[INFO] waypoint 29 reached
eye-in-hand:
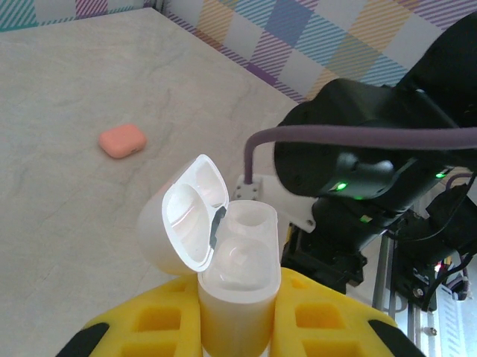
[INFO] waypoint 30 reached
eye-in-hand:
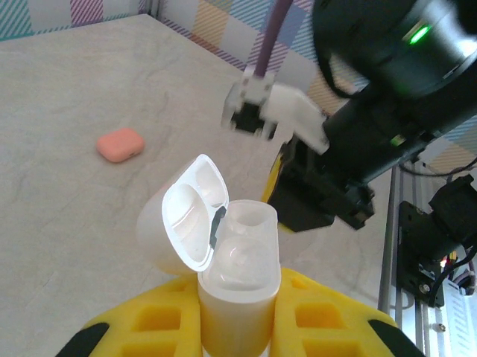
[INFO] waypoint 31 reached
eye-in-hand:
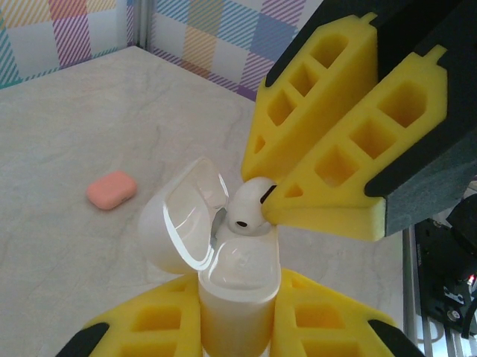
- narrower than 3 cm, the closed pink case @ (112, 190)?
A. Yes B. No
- B
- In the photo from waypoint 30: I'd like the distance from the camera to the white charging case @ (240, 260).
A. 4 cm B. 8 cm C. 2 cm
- B
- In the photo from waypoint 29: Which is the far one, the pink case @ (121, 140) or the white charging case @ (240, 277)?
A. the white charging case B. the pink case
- B
